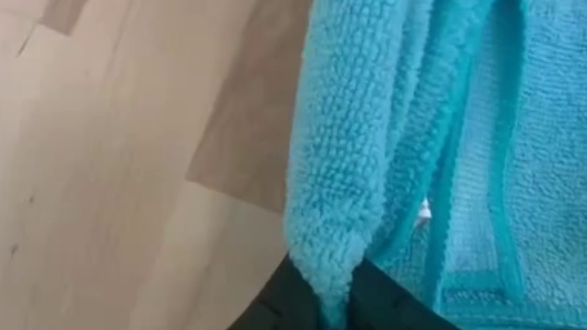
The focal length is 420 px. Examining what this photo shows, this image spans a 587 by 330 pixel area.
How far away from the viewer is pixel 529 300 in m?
0.129

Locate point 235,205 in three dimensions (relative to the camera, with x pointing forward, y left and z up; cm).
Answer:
(11.3, 1.6, -1.1)

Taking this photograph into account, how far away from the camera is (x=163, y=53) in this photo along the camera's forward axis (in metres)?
0.113

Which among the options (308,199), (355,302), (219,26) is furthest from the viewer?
(219,26)

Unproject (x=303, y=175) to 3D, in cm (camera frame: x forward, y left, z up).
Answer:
(9.5, -0.2, -0.3)

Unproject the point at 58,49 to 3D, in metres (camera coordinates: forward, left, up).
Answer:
(0.106, 0.060, 0.030)

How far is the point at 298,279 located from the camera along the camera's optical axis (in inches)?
3.23

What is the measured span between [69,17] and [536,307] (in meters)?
0.157

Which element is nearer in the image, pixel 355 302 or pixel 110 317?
pixel 355 302

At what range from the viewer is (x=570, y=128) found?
0.144m

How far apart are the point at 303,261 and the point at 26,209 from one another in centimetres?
6.9

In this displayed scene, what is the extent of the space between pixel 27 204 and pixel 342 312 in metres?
0.079

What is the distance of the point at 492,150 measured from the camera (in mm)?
139

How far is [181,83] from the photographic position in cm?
11.4

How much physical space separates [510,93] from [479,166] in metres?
0.028

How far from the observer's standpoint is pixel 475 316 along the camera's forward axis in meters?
0.126

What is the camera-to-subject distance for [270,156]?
0.386 ft

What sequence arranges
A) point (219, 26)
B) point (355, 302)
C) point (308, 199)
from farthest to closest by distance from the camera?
point (219, 26) → point (308, 199) → point (355, 302)

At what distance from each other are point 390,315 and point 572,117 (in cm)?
11.6

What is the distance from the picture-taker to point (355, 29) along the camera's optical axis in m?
0.099

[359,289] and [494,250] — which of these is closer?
[359,289]

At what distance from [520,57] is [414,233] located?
71 millimetres

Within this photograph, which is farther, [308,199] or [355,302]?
[308,199]
